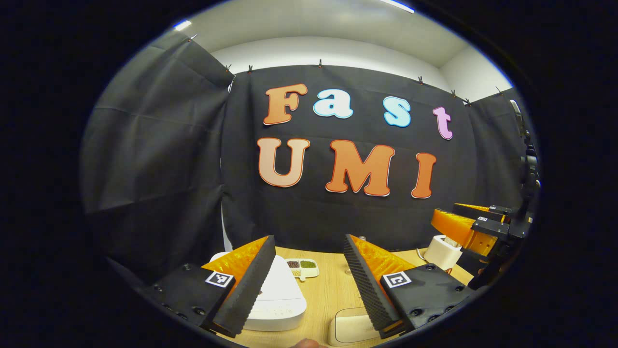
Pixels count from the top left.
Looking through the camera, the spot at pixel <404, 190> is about 737 mm away.
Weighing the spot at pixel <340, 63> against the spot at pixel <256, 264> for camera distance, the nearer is the spot at pixel <256, 264>.
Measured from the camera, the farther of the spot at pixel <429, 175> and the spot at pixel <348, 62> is the spot at pixel <348, 62>.
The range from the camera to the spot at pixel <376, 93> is 762 mm.
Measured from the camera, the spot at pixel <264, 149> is 892 mm away.
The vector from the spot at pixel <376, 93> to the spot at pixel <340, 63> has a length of 423 mm.
